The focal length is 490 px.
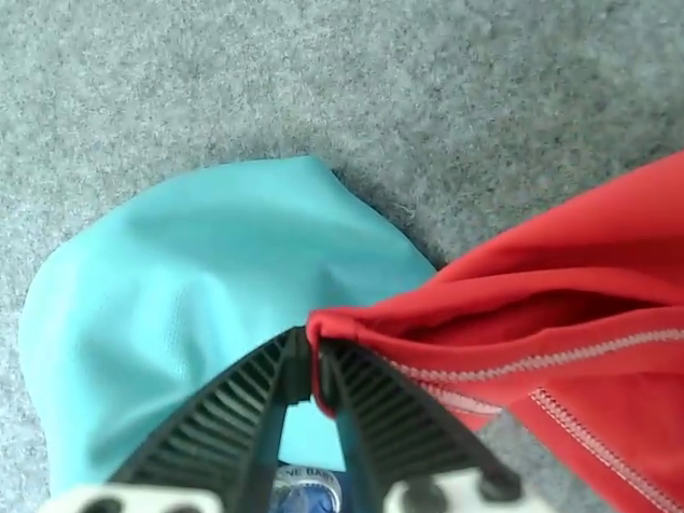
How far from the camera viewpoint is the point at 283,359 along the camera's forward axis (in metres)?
0.117

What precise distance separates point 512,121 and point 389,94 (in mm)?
52

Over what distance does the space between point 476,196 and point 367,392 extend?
4.81 inches

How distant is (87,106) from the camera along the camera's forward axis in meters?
0.242

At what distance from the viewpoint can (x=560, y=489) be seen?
0.202 metres

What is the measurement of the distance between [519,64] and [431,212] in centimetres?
6.8

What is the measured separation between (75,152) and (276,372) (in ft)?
0.641

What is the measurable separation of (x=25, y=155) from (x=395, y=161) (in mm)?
193

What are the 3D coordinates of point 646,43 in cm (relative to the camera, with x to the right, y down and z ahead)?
(11.6, -8.1, 18.5)

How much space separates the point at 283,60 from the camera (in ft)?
0.713

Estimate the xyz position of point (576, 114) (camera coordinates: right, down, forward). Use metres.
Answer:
(0.092, -0.055, 0.192)

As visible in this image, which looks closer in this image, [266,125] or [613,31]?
[613,31]

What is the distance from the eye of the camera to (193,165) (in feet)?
0.757

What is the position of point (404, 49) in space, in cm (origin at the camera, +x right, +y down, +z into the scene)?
(2.6, -8.7, 20.5)

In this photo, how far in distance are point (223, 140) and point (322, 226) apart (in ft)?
0.243

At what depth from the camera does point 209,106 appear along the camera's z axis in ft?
0.745

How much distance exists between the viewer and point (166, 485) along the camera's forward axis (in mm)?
79

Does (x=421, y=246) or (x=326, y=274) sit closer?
(x=326, y=274)

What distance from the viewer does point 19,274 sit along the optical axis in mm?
258

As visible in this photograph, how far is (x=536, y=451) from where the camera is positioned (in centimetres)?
20.3
